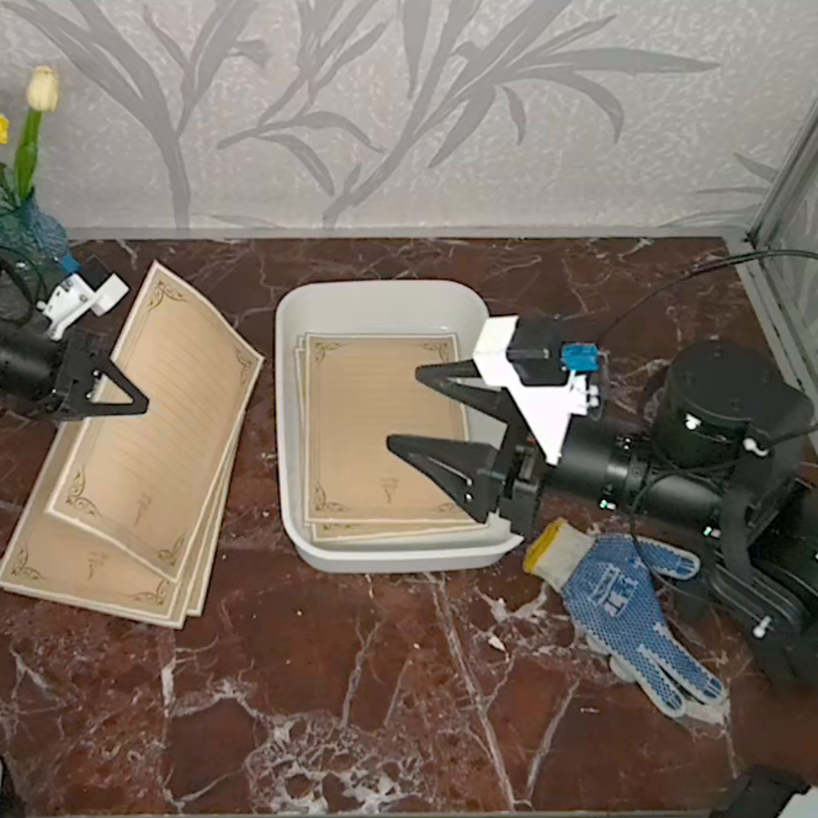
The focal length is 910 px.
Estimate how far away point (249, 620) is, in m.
0.903
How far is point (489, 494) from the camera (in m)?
0.545
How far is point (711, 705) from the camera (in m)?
0.844
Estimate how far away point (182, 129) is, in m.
1.147
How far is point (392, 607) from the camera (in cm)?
90.7
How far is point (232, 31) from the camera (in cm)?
103.8
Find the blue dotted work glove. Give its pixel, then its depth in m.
(614, 587), 0.911 m
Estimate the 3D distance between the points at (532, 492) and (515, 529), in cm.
5.0
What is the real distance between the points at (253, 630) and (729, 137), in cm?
84.6
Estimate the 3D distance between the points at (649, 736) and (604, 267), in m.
0.585
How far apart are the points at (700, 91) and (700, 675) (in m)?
0.676
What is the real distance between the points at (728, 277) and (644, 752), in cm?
63.5
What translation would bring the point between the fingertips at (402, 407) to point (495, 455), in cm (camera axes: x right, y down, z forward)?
4.7, 2.1, -6.9
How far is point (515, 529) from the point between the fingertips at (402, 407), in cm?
10.5
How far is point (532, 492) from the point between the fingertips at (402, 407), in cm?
11.2
